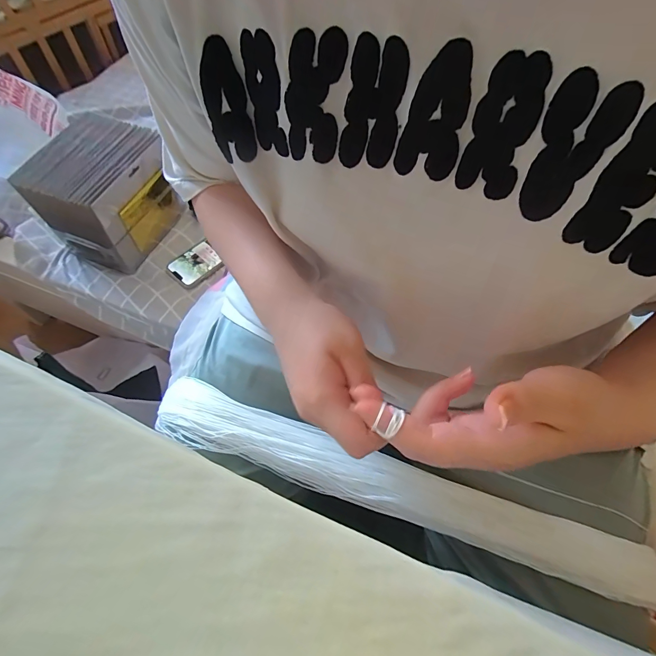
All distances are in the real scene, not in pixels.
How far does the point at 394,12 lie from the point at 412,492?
338 mm

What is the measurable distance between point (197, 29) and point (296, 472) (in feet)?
1.107

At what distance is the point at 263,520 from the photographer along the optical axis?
0.142 m

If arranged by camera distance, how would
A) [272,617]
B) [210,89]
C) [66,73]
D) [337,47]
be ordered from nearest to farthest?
[272,617], [337,47], [210,89], [66,73]

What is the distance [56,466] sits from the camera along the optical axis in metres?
0.154

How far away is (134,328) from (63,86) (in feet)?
3.398

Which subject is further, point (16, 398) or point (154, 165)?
point (154, 165)

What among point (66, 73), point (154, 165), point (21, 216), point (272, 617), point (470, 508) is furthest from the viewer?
point (66, 73)

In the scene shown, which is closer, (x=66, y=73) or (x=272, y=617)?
(x=272, y=617)

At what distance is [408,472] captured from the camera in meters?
0.336

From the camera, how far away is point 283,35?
19.1 centimetres

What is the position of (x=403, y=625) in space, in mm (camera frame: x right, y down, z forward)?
(25, 99, 125)

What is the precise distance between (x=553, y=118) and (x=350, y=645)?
0.782 feet

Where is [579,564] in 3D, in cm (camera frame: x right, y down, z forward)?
(20.7, 19.5, 30.8)

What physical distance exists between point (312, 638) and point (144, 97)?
128.5cm

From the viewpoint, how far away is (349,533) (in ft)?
0.459

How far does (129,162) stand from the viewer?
1.899 ft

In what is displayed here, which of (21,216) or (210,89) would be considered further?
(21,216)

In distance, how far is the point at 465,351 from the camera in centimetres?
27.3

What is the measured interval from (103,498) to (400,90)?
0.239 metres

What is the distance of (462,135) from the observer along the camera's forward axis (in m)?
0.201

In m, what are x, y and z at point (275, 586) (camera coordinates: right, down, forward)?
(-0.018, 0.091, 0.131)

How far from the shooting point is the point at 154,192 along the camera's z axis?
0.654 metres
